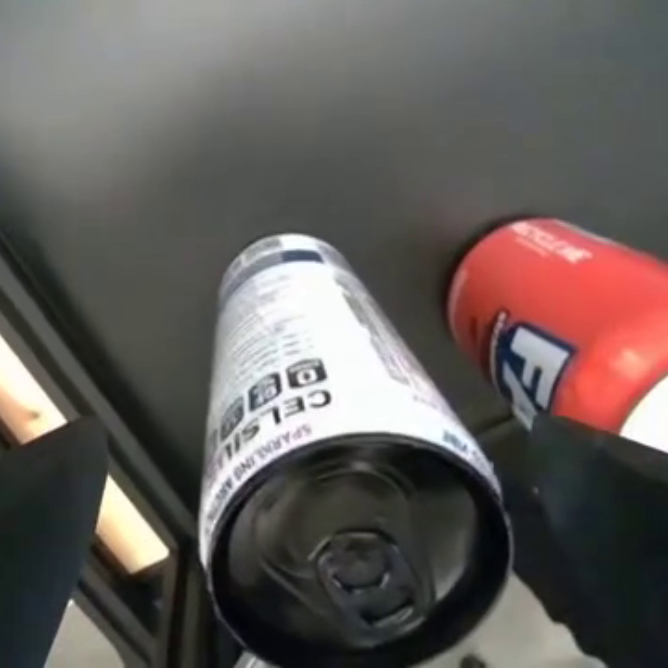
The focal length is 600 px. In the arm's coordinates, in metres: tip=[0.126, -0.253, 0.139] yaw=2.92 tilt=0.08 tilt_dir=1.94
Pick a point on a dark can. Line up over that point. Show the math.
Dark can: at (340, 472)
Spot straight below the gripper: (316, 445)
Gap right in the image ≈ 0.002 m
Gap up in the image ≈ 0.006 m (as if seen from straight overhead; perspective puts the point's pixel below the landing spot)
Image right, in the arm's axes = (cos(yaw), sin(yaw)) = (cos(2.92), sin(2.92)) = (-0.976, 0.220)
Image up, in the arm's axes = (-sin(yaw), cos(yaw)) = (-0.220, -0.976)
Move = gap right × image right + gap up × image up = 0.002 × (-0.976, 0.220) + 0.006 × (-0.220, -0.976) = (-0.003, -0.005) m
Goal = tip + move = (0.126, -0.253) + (-0.003, -0.005) = (0.123, -0.258) m
Distance to move = √((-0.003)² + (-0.005)²) = 0.006 m
Lined up before moving (within 0.02 m)? 0.006 < 0.02, so yes
